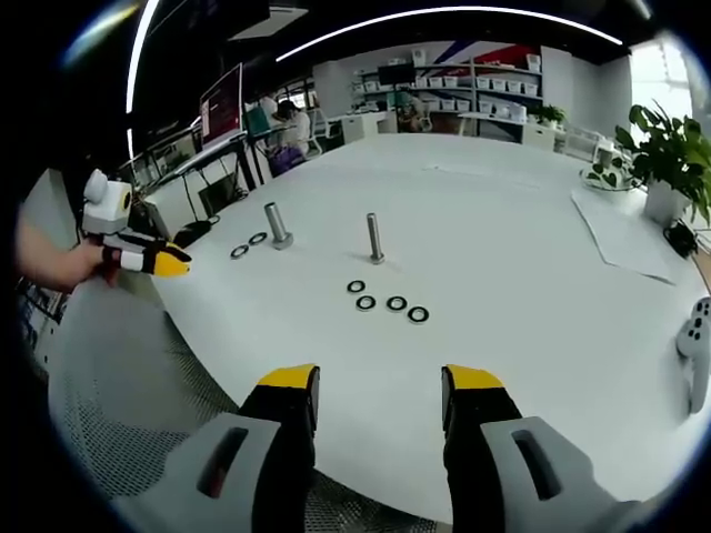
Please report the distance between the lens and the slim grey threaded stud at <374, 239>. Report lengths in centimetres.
roughly 26.0 cm

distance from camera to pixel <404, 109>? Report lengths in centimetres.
roughly 338.8 cm

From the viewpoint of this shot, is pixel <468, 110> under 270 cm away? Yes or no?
no

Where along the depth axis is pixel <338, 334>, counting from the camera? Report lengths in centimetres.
roughly 20.7 cm

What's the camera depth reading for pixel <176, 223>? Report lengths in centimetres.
roughly 148.8 cm

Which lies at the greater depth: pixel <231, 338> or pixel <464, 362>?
pixel <231, 338>

